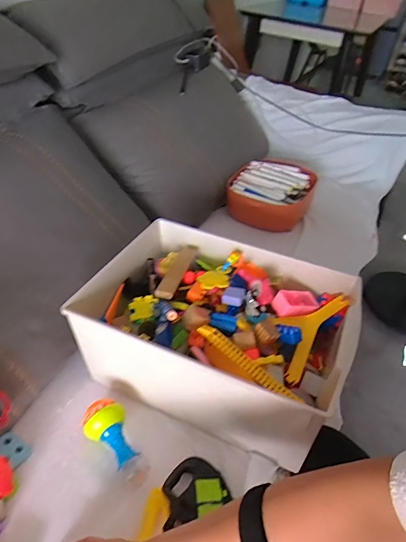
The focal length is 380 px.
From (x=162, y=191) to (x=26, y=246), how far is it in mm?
496

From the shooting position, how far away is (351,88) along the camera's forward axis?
2.242 m

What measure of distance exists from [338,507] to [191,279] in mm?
439

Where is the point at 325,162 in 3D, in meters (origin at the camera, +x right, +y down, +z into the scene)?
(0.487, -0.433, 1.531)

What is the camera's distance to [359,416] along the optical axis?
115.3 cm

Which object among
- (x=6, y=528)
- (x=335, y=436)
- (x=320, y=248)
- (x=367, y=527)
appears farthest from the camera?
(x=320, y=248)

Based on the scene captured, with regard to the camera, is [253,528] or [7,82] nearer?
[253,528]

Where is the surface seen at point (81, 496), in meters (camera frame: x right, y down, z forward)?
(-0.168, 0.311, 0.531)

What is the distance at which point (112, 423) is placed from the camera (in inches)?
22.45

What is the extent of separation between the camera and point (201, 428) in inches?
23.93

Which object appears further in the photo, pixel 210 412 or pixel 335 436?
pixel 335 436

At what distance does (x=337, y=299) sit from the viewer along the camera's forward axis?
676 millimetres

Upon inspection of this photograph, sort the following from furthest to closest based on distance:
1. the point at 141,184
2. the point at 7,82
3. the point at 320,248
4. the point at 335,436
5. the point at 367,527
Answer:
the point at 320,248, the point at 141,184, the point at 7,82, the point at 335,436, the point at 367,527

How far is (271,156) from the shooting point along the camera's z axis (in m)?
1.533

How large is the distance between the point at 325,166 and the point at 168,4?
32.23 inches

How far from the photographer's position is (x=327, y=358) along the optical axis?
25.97 inches

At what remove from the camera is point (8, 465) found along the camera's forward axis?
1.712 feet

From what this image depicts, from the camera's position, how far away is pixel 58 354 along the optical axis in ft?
2.051

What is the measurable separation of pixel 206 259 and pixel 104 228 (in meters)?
0.218

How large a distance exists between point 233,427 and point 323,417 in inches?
6.06

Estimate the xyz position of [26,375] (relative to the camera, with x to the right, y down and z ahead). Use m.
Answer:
(-0.269, 0.159, 0.586)

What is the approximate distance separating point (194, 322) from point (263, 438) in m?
0.192

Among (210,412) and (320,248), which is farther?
(320,248)
